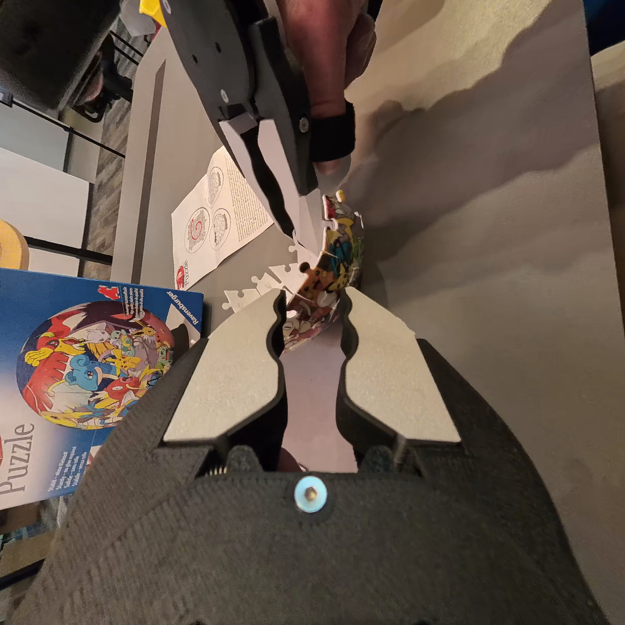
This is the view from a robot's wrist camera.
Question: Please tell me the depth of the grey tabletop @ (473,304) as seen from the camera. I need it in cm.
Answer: About 14.9 centimeters

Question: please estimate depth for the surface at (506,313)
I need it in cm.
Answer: About 13.9 centimeters

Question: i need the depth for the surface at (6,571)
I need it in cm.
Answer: About 230.5 centimeters

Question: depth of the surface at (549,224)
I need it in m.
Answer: About 0.132 meters

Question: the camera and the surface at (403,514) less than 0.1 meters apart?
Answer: Yes

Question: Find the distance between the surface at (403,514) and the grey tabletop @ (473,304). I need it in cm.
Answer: About 13.4 centimeters

